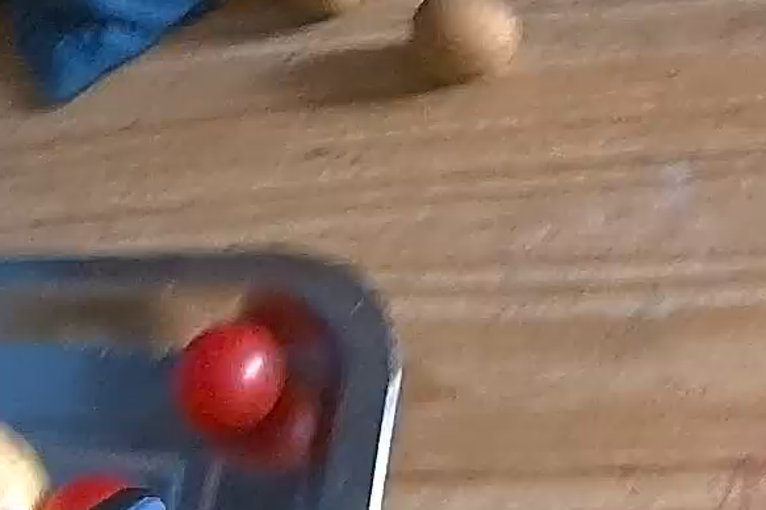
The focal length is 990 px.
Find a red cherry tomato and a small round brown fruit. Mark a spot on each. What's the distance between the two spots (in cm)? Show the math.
Red cherry tomato: pixel (230, 370), depth ≈ 21.5 cm
Small round brown fruit: pixel (464, 32), depth ≈ 26.5 cm
Offset across the image ≈ 10.1 cm
Depth offset = 26.5 - 21.5 = 5.0 cm
Total distance = √(offset across the image² + depth offset²) = √(10.1² + 5.0²) = 11.3 cm
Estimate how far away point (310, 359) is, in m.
0.225
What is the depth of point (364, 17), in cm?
30.7
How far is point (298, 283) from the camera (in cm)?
23.0
